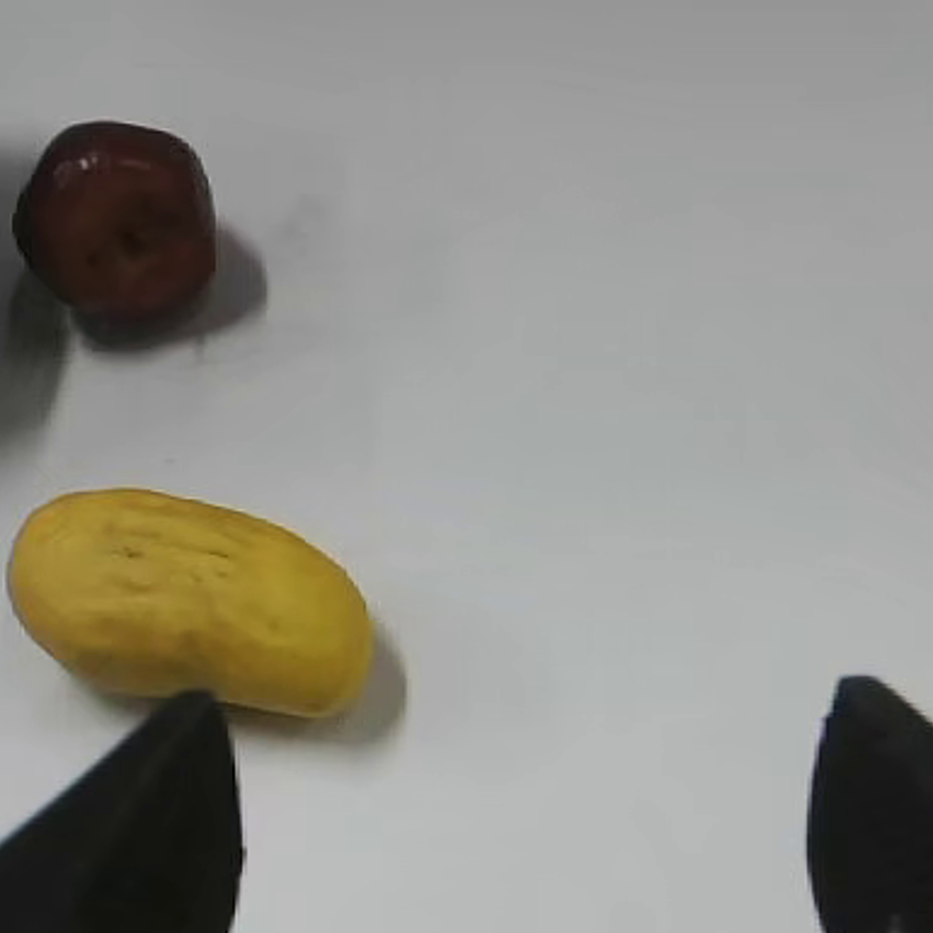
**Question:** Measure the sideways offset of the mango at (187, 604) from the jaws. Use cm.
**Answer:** Left 9.0 centimeters

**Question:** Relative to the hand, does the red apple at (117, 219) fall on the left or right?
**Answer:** Left

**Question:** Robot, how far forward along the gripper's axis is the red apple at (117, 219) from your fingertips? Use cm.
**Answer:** 33.8 centimeters

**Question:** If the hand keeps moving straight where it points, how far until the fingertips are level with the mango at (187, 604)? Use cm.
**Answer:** 19.0 centimeters

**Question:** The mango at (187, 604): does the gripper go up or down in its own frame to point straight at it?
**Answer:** Down

